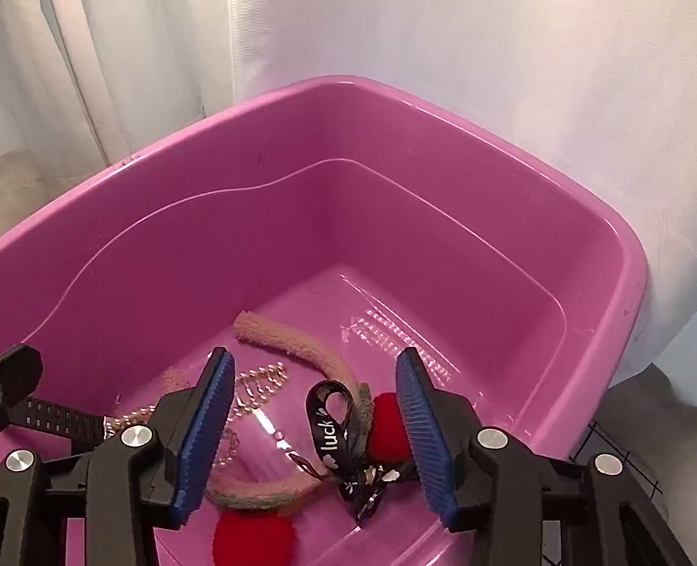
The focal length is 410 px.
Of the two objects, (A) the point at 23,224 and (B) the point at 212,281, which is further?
(B) the point at 212,281

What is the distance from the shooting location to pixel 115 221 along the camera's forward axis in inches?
8.55

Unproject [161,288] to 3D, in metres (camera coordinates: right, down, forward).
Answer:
(-0.134, 0.005, 0.270)

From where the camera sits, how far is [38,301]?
19.9 cm

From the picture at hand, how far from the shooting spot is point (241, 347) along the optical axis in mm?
342

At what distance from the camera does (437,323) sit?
0.329 m

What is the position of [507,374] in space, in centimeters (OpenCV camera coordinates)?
(12.0, 6.9, 28.4)

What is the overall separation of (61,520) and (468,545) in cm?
10.5

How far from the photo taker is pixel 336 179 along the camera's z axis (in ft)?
1.039

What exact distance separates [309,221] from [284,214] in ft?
0.092

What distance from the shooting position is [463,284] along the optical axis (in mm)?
286

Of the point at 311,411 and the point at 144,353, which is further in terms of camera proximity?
the point at 144,353

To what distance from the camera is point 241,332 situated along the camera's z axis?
1.119ft

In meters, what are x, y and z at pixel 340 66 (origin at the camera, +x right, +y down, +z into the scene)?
(-0.004, -0.157, 0.266)

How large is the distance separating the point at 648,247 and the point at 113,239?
0.993ft

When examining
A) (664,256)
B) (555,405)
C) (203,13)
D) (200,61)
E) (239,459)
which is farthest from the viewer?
(200,61)

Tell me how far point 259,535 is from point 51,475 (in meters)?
0.203

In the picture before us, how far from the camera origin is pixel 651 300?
0.540ft

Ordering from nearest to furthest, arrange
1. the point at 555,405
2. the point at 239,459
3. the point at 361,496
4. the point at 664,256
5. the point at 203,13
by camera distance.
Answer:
the point at 555,405, the point at 664,256, the point at 361,496, the point at 239,459, the point at 203,13

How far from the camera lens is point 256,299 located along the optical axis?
34.9 cm

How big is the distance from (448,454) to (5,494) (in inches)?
3.58

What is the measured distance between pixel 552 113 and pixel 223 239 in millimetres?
238

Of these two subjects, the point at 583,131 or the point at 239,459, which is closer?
the point at 583,131
